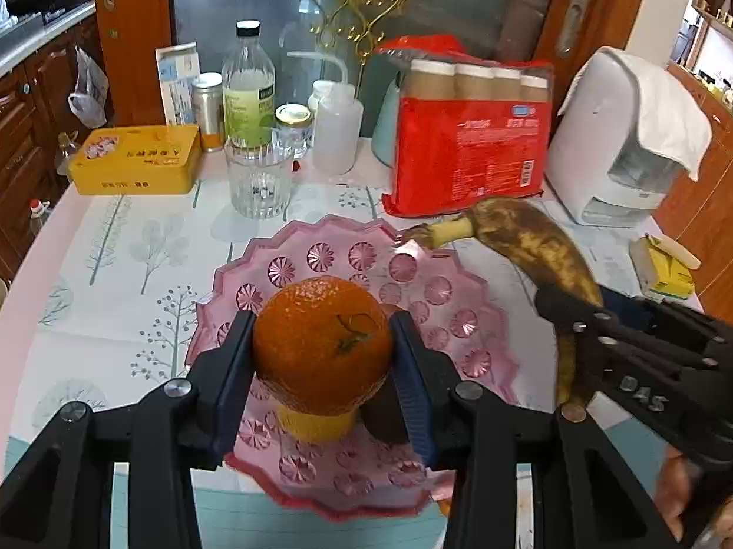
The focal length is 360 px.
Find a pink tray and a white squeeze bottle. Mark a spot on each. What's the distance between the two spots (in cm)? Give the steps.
Pink tray: pixel (354, 477), depth ≈ 22.5 cm
White squeeze bottle: pixel (337, 123), depth ≈ 46.5 cm
Offset in the image plane ≈ 32.6 cm
Depth offset = 46.5 − 22.5 = 24.0 cm
Straight-line distance = √(offset in the image plane² + depth offset²) = √(32.6² + 24.0²) = 40.5 cm
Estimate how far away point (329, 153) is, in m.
0.50
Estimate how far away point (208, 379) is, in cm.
8.1
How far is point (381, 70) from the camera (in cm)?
53.3
